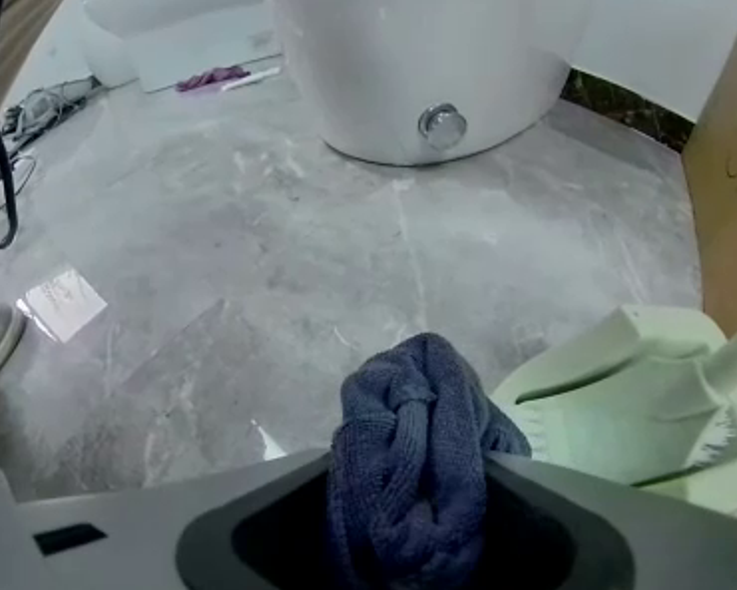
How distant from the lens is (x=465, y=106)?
0.315 meters

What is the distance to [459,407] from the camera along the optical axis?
92 millimetres

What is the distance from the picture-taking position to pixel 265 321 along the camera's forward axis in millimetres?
238

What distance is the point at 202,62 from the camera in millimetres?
885

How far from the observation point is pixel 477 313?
0.233 m

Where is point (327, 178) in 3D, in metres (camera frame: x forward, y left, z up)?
(0.369, 0.054, 0.147)

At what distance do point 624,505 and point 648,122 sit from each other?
97.7 centimetres

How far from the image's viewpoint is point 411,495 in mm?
77

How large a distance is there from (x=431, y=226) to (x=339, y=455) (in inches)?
10.23

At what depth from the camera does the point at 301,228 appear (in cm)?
30.9

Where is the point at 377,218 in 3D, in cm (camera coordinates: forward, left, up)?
(31.4, -0.9, 8.1)

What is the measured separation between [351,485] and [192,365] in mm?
187

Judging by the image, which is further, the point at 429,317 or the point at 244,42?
the point at 244,42

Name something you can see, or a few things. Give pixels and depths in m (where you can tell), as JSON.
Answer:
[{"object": "toilet brush", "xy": [656, 409]}, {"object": "blue cloth", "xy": [411, 457], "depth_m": 0.082}]

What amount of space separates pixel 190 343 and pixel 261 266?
93 mm

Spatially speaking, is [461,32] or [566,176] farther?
[566,176]

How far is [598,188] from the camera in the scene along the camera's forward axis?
1.178 ft

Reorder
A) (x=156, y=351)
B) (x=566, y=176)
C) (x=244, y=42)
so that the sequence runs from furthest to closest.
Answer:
(x=244, y=42)
(x=566, y=176)
(x=156, y=351)
